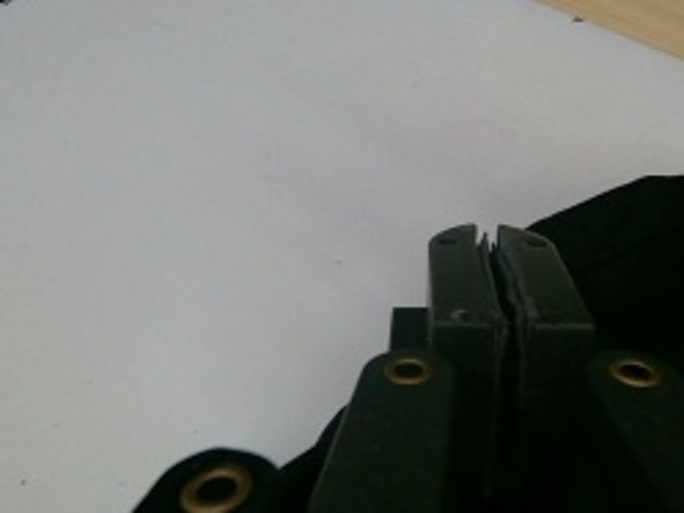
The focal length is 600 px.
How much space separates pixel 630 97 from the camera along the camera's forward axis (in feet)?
0.593

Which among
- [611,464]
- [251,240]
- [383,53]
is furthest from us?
[383,53]

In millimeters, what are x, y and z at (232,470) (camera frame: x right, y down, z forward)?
(-10, 21, 61)

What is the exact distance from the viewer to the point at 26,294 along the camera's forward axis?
18.2 centimetres

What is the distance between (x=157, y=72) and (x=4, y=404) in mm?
124

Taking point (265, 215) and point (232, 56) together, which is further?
point (232, 56)

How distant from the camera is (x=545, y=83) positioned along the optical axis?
19.1cm

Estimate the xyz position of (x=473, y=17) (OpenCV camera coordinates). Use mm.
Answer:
(49, -89, 215)

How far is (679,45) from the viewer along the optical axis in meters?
0.218

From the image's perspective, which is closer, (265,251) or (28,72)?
(265,251)

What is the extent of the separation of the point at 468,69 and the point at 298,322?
4.19 inches

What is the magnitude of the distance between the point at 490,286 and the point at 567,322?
1.4 centimetres

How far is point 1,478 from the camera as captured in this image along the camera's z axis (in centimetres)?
15.3

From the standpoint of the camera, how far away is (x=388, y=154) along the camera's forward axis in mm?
186

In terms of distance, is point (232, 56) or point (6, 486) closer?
point (6, 486)

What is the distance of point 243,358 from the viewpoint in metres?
0.158

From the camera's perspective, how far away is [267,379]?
0.503 ft

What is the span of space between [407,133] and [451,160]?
0.019 meters

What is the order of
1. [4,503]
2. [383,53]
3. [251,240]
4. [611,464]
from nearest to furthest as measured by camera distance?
1. [611,464]
2. [4,503]
3. [251,240]
4. [383,53]

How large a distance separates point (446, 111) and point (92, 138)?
4.75 inches

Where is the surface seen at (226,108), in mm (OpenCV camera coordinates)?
(-39, -51, 211)

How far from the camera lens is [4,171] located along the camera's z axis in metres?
0.212

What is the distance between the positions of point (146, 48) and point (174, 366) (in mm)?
136
